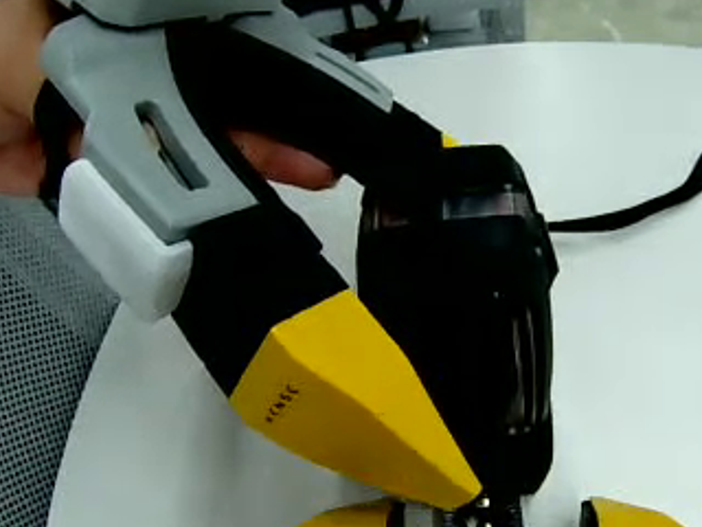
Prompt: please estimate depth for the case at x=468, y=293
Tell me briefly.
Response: Around 90 mm.

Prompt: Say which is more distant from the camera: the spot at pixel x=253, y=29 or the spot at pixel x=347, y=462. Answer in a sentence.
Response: The spot at pixel x=253, y=29 is the farther one.

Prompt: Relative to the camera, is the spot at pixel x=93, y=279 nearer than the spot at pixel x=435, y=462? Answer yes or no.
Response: no

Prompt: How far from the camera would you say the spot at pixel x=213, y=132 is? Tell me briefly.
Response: 96 mm from the camera.

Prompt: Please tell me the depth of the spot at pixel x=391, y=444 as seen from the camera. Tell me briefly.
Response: Estimated at 78 mm.

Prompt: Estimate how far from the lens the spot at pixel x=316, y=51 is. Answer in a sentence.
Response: That's 154 mm.

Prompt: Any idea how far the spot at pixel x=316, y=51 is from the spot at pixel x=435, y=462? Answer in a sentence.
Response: It's about 137 mm.

